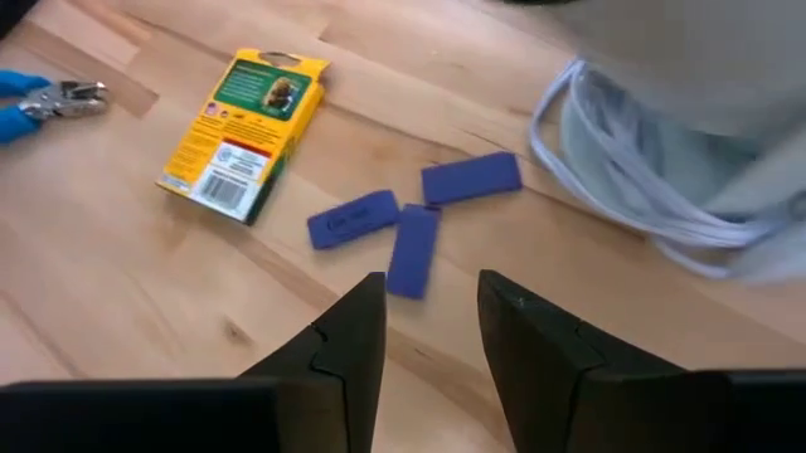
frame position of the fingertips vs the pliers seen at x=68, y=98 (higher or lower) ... lower
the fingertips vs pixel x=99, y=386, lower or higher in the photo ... higher
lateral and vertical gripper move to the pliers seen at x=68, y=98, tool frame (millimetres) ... left: 259; up: 36
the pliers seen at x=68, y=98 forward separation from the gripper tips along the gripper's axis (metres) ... 0.22
